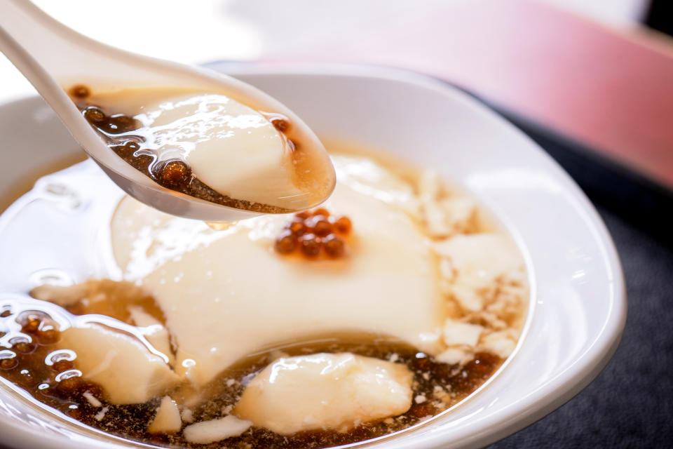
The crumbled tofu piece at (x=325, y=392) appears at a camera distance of 20.2 cm.
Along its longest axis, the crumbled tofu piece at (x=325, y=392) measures 3.6 cm.
